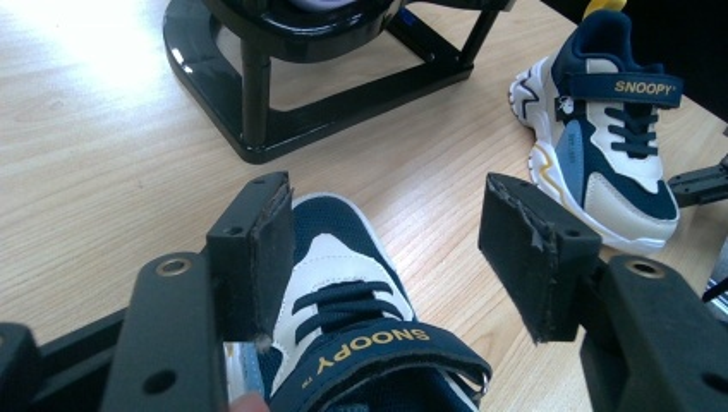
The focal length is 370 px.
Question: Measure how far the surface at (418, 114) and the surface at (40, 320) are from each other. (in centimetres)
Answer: 29.7 cm

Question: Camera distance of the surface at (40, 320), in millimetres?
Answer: 180 mm

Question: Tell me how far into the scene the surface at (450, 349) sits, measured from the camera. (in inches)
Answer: 4.8 in

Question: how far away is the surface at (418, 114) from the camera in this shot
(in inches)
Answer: 13.4 in

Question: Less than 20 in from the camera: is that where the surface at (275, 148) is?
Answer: Yes

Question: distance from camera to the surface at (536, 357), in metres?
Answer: 0.232 m

